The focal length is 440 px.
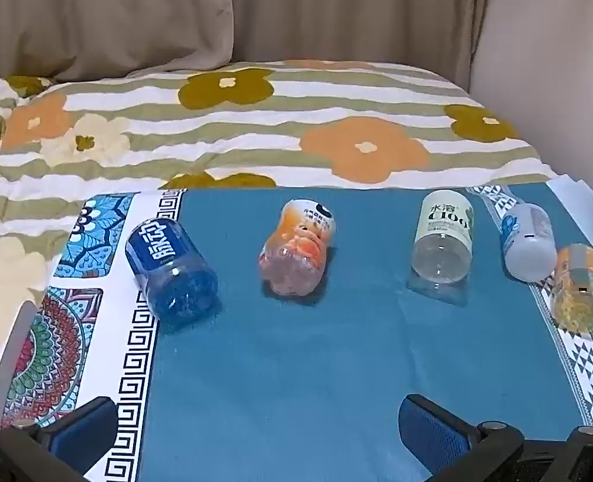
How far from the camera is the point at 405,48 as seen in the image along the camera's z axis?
1572 millimetres

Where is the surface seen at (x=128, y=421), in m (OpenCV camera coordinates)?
(-0.137, 0.146, 0.317)

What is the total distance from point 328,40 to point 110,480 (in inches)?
62.23

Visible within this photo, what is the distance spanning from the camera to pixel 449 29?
1.50m

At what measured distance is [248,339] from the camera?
38.5 cm

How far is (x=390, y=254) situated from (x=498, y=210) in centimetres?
19.8

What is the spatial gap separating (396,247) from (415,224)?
5.2cm

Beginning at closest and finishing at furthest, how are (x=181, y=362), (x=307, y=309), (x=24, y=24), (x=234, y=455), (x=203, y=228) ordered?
1. (x=234, y=455)
2. (x=181, y=362)
3. (x=307, y=309)
4. (x=203, y=228)
5. (x=24, y=24)

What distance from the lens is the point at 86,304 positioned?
40.6 cm

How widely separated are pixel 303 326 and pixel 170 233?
152 millimetres

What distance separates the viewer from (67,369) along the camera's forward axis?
348mm

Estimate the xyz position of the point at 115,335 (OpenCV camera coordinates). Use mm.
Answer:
(-170, 87, 379)

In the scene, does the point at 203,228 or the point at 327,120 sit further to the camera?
the point at 327,120

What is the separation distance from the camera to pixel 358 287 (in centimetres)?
43.6

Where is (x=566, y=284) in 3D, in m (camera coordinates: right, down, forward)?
(0.284, 0.035, 0.393)

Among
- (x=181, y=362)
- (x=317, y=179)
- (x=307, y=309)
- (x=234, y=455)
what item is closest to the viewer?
(x=234, y=455)

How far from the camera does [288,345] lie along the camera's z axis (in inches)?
15.06

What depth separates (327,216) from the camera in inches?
17.36

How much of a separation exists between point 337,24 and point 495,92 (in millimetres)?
617

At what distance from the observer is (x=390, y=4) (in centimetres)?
144.6

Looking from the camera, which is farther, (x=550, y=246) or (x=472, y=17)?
(x=472, y=17)

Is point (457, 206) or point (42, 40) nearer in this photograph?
point (457, 206)

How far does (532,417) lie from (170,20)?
4.862 ft
